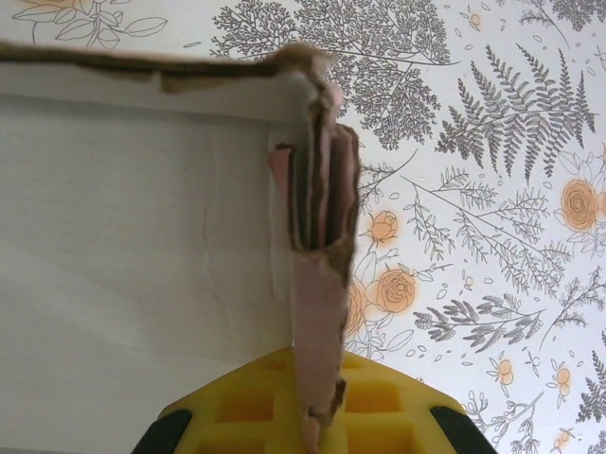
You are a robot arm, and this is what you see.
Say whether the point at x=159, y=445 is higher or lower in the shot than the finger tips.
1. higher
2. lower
2. lower
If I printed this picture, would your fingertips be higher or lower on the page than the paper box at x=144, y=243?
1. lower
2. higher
1. lower
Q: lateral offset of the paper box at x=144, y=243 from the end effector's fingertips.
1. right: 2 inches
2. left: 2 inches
2. left: 2 inches
